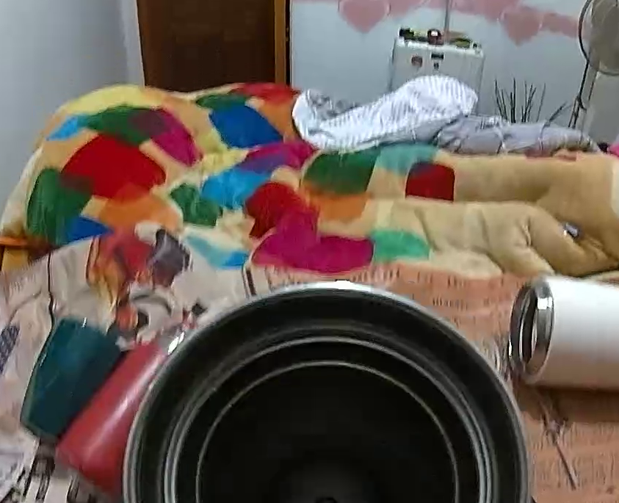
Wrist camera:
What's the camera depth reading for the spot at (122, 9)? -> About 235.4 cm
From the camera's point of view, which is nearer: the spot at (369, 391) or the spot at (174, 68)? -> The spot at (369, 391)
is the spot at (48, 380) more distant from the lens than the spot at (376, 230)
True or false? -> False
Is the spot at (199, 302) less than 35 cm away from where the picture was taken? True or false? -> False
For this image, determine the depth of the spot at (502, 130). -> About 77.3 cm
